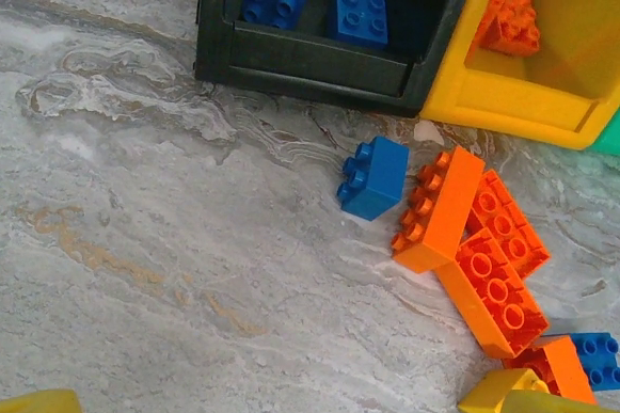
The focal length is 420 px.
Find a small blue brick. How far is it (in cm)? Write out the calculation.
Location: (375, 176)
Edge pixels: (363, 219), (382, 137)
Apparent size = √((382 − 363)² + (219 − 137)²) = 84 px
Real size ≈ 4.4 cm
Distance = focal length × real size / apparent size = 420 × 4.4 / 84 = 22.0 cm
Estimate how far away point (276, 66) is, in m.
0.201
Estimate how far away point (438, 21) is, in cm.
19.8
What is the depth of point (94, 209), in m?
0.195
